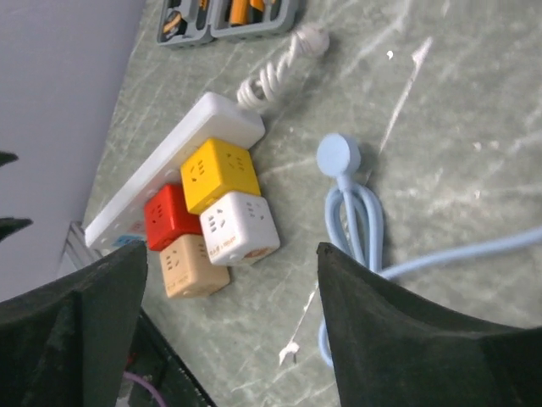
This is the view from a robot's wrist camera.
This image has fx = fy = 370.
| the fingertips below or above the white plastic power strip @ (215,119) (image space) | below |
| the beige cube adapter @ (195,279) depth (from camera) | 15.2 inches |
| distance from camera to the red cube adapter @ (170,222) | 16.0 inches |
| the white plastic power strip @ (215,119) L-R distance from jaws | 1.0 inches left |
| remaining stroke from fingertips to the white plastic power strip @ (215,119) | 8.4 inches |
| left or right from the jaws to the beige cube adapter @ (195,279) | left |
